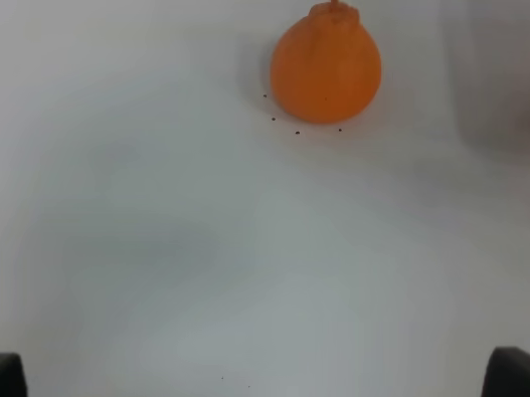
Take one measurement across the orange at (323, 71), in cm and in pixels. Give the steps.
Physical size ≈ 8.1 cm
Opposite edges: (284, 111), (365, 30)
Apparent size = √((365 - 284)² + (111 - 30)²) = 115 px
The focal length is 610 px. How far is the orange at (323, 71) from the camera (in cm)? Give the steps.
Distance = focal length · physical size / apparent size = 610 · 8.1 / 115 = 43.0 cm
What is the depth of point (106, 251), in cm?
40.2
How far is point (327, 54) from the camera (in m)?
0.410
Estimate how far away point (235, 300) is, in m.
0.375
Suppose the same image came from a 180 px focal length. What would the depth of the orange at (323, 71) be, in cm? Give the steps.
Distance = focal length · physical size / apparent size = 180 · 8.1 / 115 = 12.7 cm
